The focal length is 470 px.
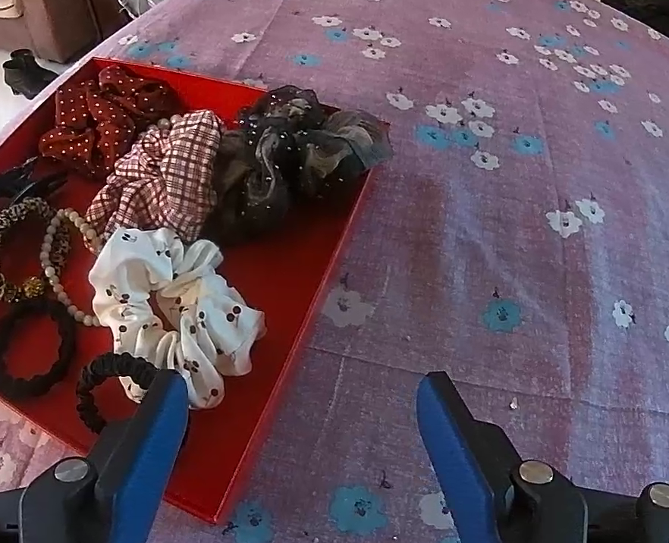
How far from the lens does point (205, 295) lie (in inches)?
7.96

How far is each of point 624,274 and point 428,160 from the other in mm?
158

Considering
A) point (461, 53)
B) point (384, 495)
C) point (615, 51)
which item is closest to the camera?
point (384, 495)

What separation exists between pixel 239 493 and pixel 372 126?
0.20m

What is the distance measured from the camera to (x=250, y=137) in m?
0.23

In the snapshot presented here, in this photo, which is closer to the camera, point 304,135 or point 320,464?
point 320,464

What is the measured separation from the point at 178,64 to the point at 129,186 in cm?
17.8

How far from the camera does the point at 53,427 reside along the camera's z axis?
186 mm

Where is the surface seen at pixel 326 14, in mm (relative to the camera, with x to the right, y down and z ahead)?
(-4, -253, 409)

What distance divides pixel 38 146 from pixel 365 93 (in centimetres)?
24.7

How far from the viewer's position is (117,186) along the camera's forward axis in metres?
0.23

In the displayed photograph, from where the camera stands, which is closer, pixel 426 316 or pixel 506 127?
pixel 426 316

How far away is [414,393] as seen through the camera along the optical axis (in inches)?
8.68

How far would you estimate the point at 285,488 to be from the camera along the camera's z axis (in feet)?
0.63

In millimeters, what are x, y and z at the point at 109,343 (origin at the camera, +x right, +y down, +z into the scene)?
(-112, 37, 213)

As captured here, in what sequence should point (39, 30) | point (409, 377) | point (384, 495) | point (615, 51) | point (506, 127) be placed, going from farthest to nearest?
1. point (39, 30)
2. point (615, 51)
3. point (506, 127)
4. point (409, 377)
5. point (384, 495)

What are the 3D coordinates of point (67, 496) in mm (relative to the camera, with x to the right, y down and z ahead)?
(-45, 39, 63)

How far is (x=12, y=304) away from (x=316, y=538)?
20.0 centimetres

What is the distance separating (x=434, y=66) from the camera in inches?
14.65

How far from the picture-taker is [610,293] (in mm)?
262

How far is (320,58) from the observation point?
0.36m

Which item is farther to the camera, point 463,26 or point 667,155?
point 463,26

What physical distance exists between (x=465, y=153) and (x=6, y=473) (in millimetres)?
344
